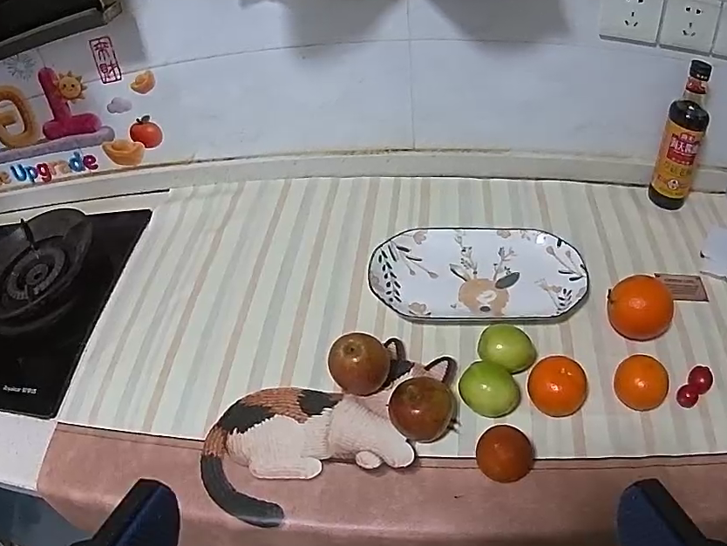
<question>In an unaltered print of this photo, which half, left or right, should you tell a friend to check for the oval patterned plate at pixel (477,271)?</question>
<answer>right</answer>
<question>Which vertical line of a 3x3 composition grid lies farther from the oval patterned plate at pixel (477,271): right or left?</question>
<answer>left</answer>
